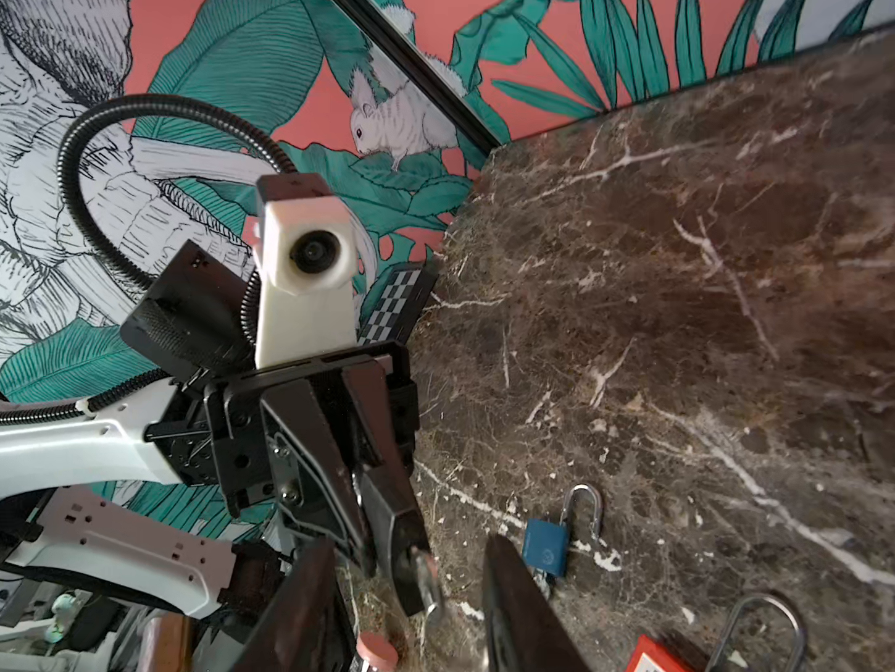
Query: Suppose you skip the blue padlock @ [546, 545] except when it is nearer the camera than the key @ [426, 576]. Do you skip the blue padlock @ [546, 545]?
[a] yes [b] no
Result: a
Query: Under the convention that brightness falls off with distance from the lens in a depth image, which object shows up more dimly, the key @ [426, 576] or the blue padlock @ [546, 545]?
[a] the key [b] the blue padlock
Result: b
Query: If the gripper must move toward the blue padlock @ [546, 545], should it shift right or left in the camera image?
[a] left [b] right
Result: b
